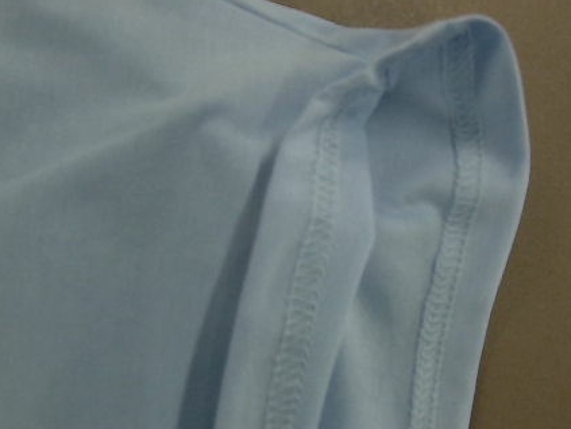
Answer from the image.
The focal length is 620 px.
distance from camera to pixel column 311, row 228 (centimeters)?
around 17.2 cm
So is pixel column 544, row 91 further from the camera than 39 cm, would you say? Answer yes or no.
no
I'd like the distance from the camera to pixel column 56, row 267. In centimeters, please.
around 15.6 cm
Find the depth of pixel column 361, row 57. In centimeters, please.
around 18.4 cm
